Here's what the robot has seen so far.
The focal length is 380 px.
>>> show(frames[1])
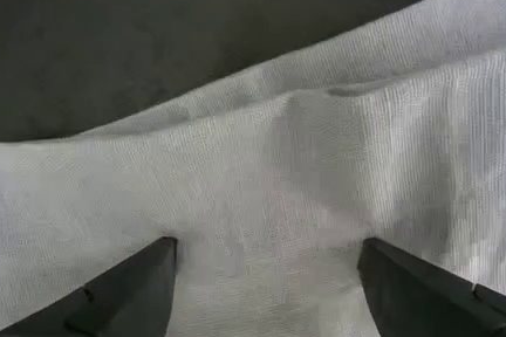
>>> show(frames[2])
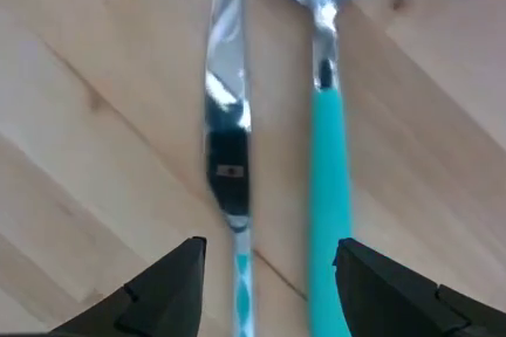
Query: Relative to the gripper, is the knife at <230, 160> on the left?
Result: yep
